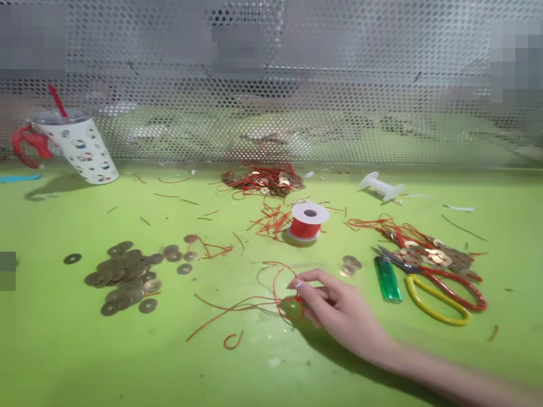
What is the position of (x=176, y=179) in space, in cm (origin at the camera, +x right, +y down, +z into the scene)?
(-22.8, -7.6, 54.8)

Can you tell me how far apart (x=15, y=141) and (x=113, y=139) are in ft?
0.96

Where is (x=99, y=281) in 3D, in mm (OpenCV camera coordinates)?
(-243, 147, 314)

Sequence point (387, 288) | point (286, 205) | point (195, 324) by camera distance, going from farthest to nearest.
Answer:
point (286, 205) > point (387, 288) > point (195, 324)

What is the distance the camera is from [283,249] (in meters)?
0.40

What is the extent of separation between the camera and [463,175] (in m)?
0.64

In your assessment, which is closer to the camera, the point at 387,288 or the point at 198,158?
the point at 387,288

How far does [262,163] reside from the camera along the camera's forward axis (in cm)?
63.2

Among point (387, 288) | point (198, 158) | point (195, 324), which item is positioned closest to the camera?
point (195, 324)

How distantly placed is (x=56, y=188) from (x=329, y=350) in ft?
2.10

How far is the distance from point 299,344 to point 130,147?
2.332 feet

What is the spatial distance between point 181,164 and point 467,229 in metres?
0.66

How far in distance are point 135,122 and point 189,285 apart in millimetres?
687

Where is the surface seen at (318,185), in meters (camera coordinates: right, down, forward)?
(0.110, -0.059, 0.580)

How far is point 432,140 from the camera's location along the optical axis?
0.90 meters

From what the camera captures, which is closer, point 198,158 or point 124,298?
point 124,298

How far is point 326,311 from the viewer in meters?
0.25

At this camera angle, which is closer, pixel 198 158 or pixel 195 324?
pixel 195 324

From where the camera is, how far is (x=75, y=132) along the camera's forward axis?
40.3 centimetres

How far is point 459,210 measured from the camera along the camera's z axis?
1.764ft

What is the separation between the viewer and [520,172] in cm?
69.0

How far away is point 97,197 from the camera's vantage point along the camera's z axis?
0.47 metres

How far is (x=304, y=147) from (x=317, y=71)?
0.46 metres
